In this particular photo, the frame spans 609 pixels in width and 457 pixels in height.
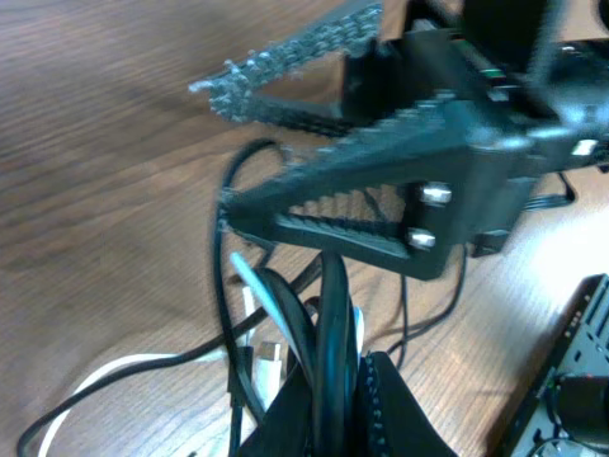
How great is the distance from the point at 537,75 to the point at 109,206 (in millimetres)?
321

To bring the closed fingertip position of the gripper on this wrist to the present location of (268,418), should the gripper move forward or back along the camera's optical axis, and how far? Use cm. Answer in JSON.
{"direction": "back", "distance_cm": 2.9}

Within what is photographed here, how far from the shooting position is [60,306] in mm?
313

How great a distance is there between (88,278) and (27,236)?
0.169 feet

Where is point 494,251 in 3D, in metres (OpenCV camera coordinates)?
(0.071, 0.009, 0.147)

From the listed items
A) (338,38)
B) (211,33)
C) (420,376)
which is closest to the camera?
(338,38)

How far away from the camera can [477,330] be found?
0.43 m

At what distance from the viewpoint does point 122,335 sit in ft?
1.05

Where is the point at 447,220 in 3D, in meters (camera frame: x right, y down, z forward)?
(0.044, -0.003, 0.123)

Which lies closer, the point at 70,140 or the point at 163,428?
the point at 163,428

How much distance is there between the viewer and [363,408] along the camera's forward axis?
0.07 meters

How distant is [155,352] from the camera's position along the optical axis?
323mm

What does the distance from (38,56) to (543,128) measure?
40.3 centimetres

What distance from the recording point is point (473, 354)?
0.42 meters

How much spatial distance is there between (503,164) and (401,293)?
317mm

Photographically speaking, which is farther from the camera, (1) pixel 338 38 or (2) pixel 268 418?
(1) pixel 338 38

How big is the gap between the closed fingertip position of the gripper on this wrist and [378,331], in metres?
0.31

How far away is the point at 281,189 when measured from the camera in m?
0.12

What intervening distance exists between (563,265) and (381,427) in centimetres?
55.3

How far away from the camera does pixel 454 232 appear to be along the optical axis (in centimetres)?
12.6

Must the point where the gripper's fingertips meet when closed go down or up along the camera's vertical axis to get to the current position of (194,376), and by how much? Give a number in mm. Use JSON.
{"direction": "down", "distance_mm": 80}

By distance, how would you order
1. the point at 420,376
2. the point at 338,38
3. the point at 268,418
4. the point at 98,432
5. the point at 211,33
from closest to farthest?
the point at 268,418 → the point at 338,38 → the point at 98,432 → the point at 420,376 → the point at 211,33

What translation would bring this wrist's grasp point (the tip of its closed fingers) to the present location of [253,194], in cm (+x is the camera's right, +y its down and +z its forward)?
(-2.4, -4.4, 3.4)

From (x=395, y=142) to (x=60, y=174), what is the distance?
0.32 metres

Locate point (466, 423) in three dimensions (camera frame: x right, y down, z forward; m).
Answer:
(0.160, 0.192, 0.389)

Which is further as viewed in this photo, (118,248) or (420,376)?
(420,376)

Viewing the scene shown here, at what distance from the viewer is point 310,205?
0.420 feet
